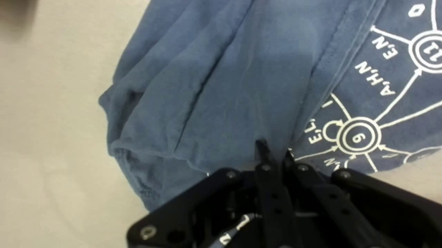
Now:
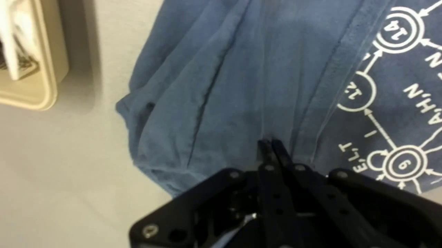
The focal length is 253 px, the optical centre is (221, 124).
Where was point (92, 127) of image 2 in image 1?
[11, 61]
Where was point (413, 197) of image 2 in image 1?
on the gripper
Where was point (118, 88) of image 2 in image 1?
[47, 26]
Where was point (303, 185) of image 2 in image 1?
on the gripper
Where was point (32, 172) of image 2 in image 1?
out of view
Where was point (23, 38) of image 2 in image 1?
out of view
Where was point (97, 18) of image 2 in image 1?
out of view
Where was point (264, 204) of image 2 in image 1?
on the gripper
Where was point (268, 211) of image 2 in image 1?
on the gripper
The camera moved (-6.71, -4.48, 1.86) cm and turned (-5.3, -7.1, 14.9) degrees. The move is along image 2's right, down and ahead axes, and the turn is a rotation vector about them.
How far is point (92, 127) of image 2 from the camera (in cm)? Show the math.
In image 1: (11, 61)
Lens distortion: small
Corrected for the turn = (11, 61) rotated by (5.3, 7.1, -14.9) degrees = (45, 91)
Disparity in x = 45 − 92 = -47 px
Pixels from centre = 45 − 221 = -176 px
Depth = (focal length × move right − pixels from centre × move ahead) / disparity = (253 × (-6.71) − (-176) × 1.86) / (-47) = (-1697.63 − (-327.36)) / (-47) = -1370.27 / (-47) = 29.2 cm
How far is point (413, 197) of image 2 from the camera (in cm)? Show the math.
In image 1: it moves with the camera, so can't triangulate
Depth by eye ≈ 10.4 cm
